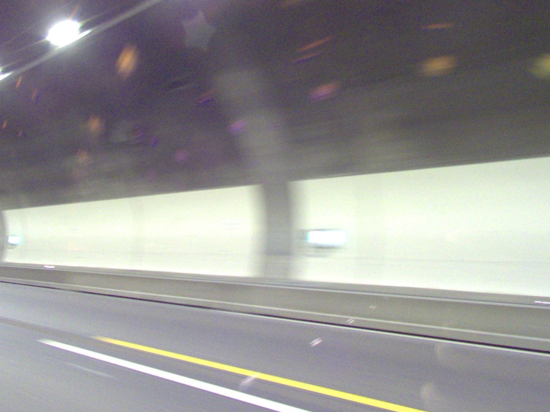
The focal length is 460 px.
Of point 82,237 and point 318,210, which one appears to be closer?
point 318,210

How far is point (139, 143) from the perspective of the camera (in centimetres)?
1622

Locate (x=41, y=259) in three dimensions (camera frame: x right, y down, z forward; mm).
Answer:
(-12207, 2721, 22709)

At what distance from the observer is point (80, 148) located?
18351mm

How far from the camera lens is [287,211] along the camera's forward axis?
14.5 m

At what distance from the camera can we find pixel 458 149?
38.1 ft

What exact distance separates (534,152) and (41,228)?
21.6 metres

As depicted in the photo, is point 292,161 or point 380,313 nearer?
point 380,313

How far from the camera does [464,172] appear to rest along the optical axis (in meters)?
11.7

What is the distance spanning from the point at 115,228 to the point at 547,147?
1549 cm

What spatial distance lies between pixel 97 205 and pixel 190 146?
690 cm

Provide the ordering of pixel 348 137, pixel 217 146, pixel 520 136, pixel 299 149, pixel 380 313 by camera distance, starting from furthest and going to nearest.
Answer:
pixel 217 146
pixel 299 149
pixel 348 137
pixel 520 136
pixel 380 313

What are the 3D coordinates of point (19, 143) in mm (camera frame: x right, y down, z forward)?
(-11607, -2782, 19883)

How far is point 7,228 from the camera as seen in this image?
2512 cm

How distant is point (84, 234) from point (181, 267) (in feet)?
22.1

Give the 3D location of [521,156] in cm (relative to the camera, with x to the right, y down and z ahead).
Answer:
(533, -103, 1100)

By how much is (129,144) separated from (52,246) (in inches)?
371

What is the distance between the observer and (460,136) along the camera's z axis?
1144 centimetres

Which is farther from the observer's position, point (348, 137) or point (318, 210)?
point (318, 210)

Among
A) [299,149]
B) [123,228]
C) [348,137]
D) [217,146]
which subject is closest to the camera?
[348,137]

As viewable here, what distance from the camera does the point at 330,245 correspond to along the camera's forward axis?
1371 cm

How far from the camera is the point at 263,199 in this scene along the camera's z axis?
15.0 m

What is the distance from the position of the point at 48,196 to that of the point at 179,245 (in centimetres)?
900
